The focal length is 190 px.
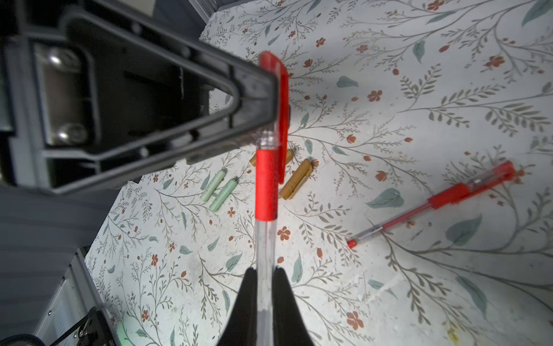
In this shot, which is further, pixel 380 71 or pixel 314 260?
pixel 380 71

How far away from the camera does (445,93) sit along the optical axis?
8.23 inches

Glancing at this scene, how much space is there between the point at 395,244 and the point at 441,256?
3.3 cm

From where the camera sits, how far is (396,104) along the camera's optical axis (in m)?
0.230

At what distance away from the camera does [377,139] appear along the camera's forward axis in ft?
0.745

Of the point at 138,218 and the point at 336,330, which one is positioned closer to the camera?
the point at 336,330

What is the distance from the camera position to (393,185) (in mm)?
204

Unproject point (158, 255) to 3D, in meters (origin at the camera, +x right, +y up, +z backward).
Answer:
(-0.192, -0.141, -0.340)

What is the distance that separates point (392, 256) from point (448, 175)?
9.0 centimetres

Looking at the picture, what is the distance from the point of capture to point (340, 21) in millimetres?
317

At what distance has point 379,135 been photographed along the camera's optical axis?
0.749 ft

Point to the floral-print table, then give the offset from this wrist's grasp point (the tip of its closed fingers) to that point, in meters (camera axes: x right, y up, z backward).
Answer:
(388, 270), offset (0.114, -0.038, -0.087)

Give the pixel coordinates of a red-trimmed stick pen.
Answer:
(265, 185)

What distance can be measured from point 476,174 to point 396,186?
2.46 inches

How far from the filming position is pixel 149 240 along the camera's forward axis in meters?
0.365

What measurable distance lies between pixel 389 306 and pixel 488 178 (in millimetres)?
137

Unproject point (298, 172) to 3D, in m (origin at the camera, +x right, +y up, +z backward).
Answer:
(0.039, -0.003, -0.250)

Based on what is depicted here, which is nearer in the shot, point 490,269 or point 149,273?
point 490,269

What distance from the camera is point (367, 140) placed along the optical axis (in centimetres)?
23.2
